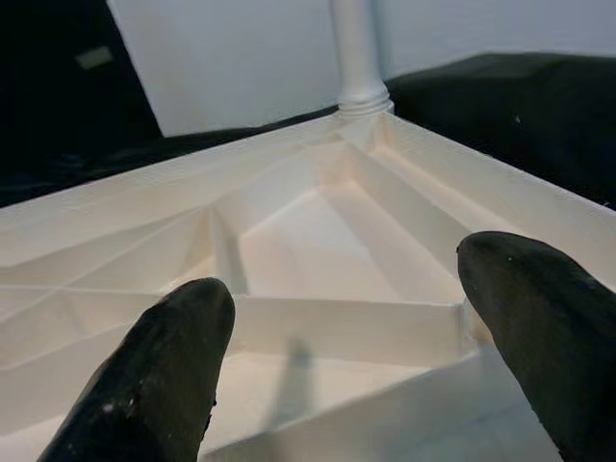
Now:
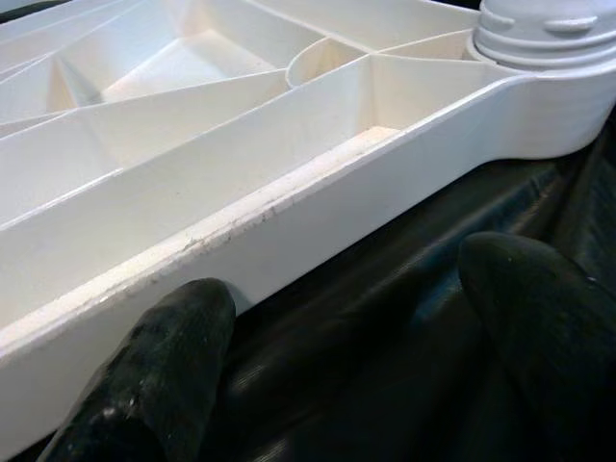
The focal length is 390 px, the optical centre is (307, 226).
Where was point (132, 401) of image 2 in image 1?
on the gripper
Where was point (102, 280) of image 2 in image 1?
out of view
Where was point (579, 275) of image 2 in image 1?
on the gripper
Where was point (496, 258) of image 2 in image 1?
on the gripper
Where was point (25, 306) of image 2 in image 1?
out of view
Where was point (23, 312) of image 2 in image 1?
out of view
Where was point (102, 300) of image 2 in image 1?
out of view
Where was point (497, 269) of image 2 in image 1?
on the gripper
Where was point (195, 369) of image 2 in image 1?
on the gripper
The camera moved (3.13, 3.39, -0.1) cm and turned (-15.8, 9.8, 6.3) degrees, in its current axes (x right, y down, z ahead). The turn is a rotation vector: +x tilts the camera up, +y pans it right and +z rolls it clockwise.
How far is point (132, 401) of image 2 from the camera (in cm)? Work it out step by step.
Same point in image 1: it moves with the camera, so can't triangulate
Depth by eye ~ 5.7 cm
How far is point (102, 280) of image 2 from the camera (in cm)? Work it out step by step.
Same point in image 1: out of view, so can't triangulate
Depth by eye ~ 12.3 cm
